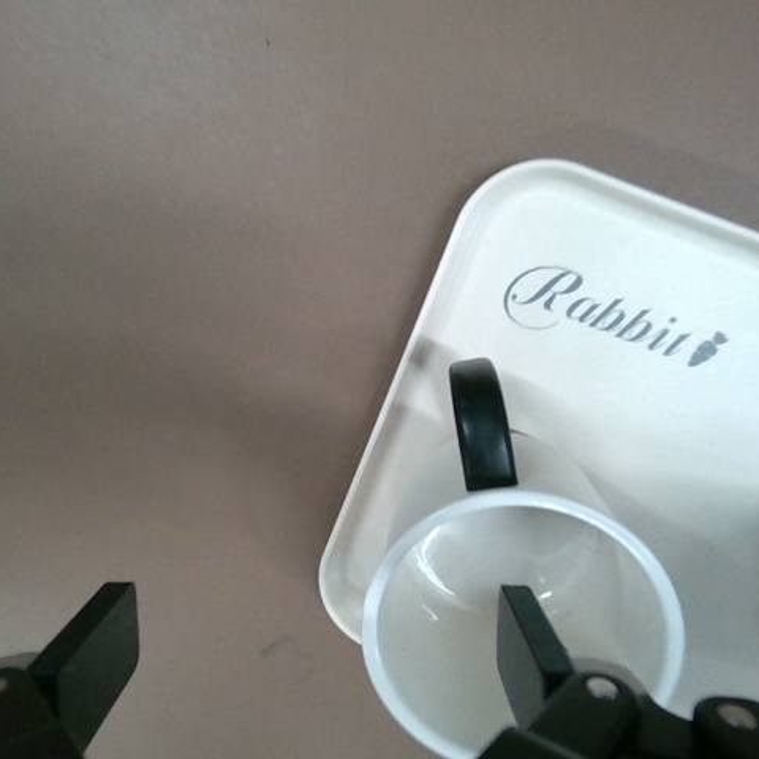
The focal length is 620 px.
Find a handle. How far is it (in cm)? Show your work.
Pixel: (479, 407)
Edge pixels: (471, 359), (492, 487)
Size in pixels = √((492 − 471)² + (487 − 359)²) = 130 px
Actual size ≈ 4.1 cm
Distance = focal length × actual size / size in pixels = 620 × 4.1 / 130 = 19.6 cm
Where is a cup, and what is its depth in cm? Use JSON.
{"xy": [609, 601], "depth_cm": 24.0}
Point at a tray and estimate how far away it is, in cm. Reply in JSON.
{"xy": [664, 340], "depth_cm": 24.5}
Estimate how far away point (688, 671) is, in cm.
27.0
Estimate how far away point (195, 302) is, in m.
0.270
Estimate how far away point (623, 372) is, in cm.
25.0
